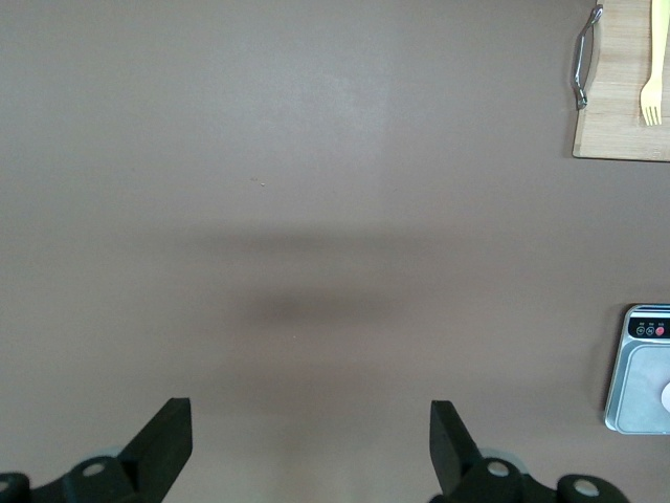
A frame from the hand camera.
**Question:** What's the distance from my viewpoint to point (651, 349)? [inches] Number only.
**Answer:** 22.6

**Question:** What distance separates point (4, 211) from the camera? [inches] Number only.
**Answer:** 20.3

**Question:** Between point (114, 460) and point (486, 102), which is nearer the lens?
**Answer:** point (114, 460)

